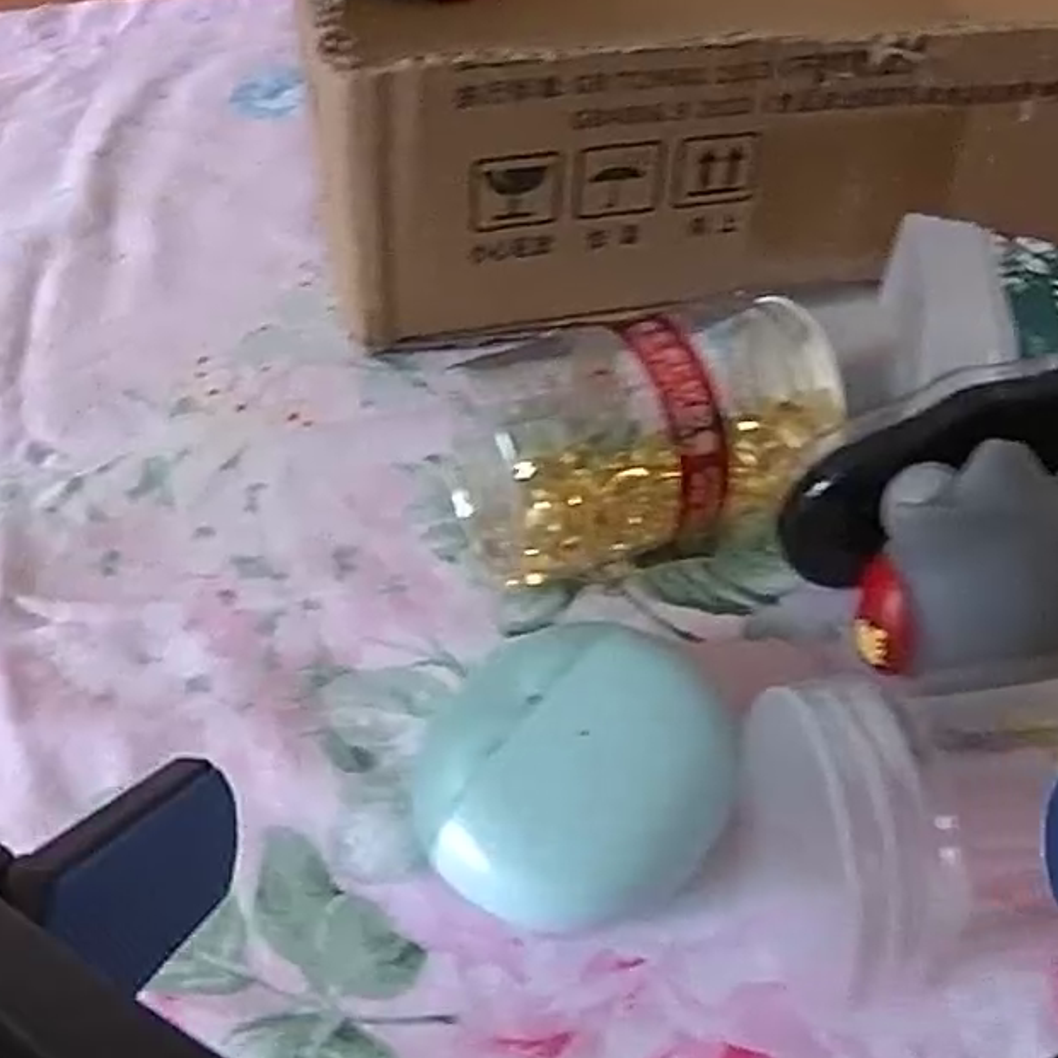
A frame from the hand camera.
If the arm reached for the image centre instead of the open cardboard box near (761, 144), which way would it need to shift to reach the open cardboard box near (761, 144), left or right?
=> right
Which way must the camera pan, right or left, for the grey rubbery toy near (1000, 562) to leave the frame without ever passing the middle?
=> left
